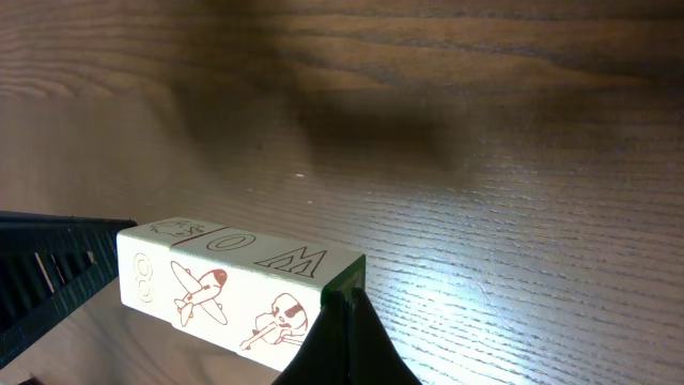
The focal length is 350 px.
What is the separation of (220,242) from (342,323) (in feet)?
0.218

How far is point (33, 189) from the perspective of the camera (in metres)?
0.421

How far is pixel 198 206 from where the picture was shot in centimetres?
26.9

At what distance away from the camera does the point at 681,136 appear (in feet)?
0.423

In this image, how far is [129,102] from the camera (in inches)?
11.94

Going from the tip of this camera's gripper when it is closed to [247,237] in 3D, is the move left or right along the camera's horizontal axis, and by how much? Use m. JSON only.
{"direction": "left", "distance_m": 0.034}

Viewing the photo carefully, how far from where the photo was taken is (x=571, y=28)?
0.142 m

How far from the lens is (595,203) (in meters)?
0.144

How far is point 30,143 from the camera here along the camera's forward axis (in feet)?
1.361

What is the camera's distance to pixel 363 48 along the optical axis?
0.189 metres

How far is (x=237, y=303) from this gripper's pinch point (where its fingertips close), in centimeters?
3.2

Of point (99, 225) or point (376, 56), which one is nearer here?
point (99, 225)

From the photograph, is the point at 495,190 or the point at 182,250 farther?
the point at 495,190

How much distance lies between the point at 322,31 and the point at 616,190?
16.6cm

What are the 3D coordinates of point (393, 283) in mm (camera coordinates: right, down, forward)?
(31, 52, 193)

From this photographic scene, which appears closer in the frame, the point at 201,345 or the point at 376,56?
the point at 376,56

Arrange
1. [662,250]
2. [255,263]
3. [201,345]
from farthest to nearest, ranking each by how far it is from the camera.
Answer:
[201,345]
[662,250]
[255,263]

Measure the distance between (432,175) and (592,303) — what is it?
0.088 metres

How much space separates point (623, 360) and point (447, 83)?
14.2cm

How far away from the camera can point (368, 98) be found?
0.625 feet

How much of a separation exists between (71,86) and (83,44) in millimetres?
49

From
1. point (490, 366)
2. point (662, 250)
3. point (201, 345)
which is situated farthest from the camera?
point (201, 345)

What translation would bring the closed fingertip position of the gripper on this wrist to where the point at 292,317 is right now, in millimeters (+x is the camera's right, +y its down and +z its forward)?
(-13, 0, 2)

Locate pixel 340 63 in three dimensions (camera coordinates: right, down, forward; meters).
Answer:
(0.001, -0.072, 0.197)

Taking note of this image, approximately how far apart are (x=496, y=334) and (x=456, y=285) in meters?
0.029

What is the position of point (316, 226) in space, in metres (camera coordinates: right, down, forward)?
(-0.014, 0.022, 0.215)

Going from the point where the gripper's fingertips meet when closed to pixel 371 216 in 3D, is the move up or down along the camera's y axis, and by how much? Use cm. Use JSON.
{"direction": "up", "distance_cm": 2.0}
